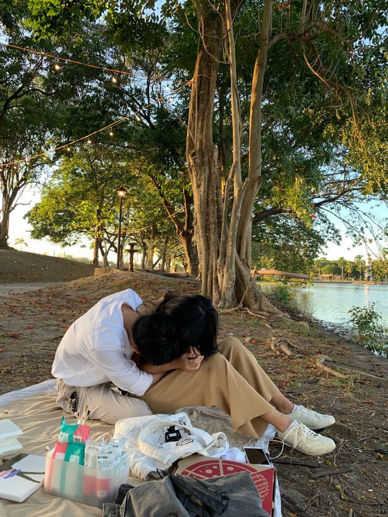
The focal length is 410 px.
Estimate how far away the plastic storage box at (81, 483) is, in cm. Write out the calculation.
Opposite edges: (44, 476), (128, 479)
Actual size across the view ≈ 36.5 cm
Size in pixels = sqrt((128 - 44)^2 + (479 - 476)^2) = 84 px
Depth = focal length * actual size / size in pixels = 410 * 36.5 / 84 = 178.2 cm
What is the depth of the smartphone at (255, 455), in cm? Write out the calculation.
Opposite edges: (245, 455), (269, 456)
Actual size across the view ≈ 13.4 cm
Size in pixels = sqrt((269 - 245)^2 + (456 - 455)^2) = 24 px
Depth = focal length * actual size / size in pixels = 410 * 13.4 / 24 = 228.9 cm
